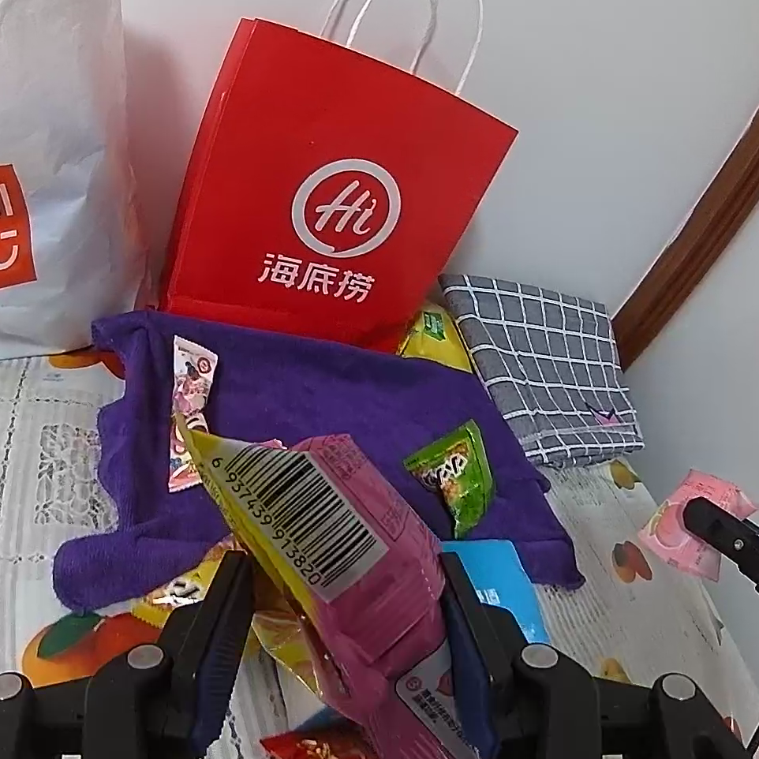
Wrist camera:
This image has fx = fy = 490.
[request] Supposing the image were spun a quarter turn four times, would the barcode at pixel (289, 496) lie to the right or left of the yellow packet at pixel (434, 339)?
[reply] left
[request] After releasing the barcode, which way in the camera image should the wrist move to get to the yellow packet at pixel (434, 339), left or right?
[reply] right
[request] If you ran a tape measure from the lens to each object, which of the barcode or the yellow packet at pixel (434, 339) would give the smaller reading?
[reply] the barcode
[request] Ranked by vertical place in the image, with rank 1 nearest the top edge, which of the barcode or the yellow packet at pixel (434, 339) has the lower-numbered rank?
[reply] the yellow packet
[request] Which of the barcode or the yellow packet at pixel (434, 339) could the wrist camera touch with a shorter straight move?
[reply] the barcode
